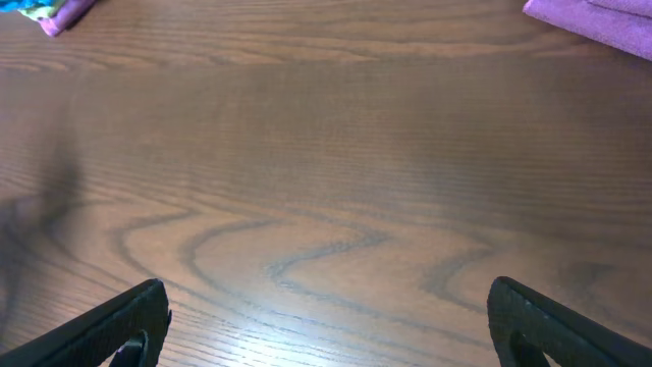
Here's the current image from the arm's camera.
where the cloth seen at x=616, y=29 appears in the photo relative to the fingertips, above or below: above
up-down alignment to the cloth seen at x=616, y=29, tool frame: 74 mm up
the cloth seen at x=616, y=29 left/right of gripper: right
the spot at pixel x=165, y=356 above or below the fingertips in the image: below
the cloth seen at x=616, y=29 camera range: 264 mm
